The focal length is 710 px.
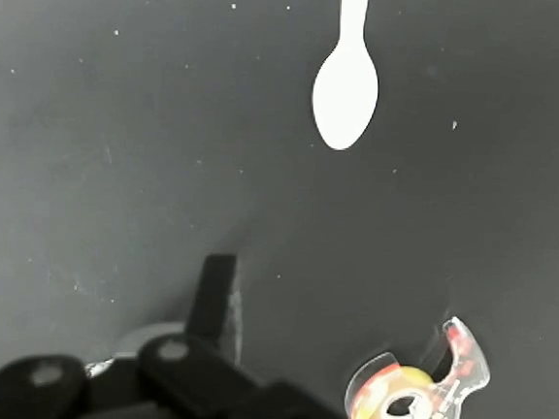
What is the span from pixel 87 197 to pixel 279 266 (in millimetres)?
107

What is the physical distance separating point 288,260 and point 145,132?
0.338 feet

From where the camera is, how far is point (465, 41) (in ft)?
1.142

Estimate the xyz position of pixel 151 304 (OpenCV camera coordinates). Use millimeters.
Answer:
(-70, 52, 394)

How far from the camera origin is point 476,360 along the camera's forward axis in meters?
0.405

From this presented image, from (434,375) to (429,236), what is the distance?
0.288ft

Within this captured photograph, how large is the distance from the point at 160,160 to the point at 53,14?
0.085m

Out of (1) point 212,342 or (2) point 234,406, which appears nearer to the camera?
(2) point 234,406

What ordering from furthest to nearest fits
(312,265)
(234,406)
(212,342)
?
(312,265), (212,342), (234,406)

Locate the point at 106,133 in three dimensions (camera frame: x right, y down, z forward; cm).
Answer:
(-8.6, -3.8, 35.6)

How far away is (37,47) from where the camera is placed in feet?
1.108

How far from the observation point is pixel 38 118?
35.1cm

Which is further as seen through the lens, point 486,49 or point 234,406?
point 486,49

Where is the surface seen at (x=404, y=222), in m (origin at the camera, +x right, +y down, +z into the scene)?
(0.068, 0.007, 0.384)

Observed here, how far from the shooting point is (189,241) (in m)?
0.381

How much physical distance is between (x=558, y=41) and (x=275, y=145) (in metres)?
0.151

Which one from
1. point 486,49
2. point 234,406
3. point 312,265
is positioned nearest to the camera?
point 234,406

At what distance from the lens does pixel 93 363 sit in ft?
1.334

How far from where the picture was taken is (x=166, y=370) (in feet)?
0.364

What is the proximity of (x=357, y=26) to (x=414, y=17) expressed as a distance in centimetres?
2.8

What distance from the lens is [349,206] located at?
1.241 feet

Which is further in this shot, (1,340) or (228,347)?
(1,340)

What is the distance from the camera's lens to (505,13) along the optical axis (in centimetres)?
34.4
